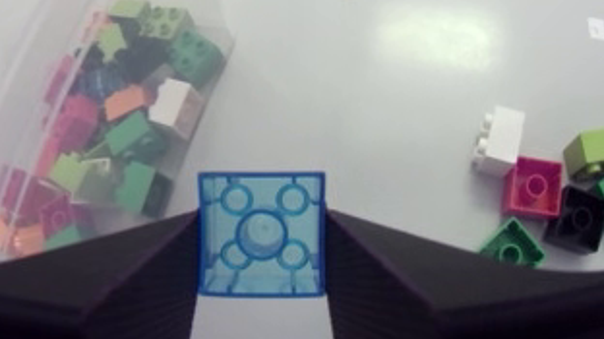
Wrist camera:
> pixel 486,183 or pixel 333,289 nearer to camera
pixel 333,289
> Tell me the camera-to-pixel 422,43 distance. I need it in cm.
28.9
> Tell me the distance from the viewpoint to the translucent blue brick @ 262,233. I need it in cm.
11.1
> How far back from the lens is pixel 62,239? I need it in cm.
18.5
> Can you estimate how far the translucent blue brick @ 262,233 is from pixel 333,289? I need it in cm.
2.4
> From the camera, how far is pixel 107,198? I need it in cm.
21.6
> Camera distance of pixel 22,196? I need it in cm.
15.0
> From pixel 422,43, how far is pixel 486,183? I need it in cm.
10.6
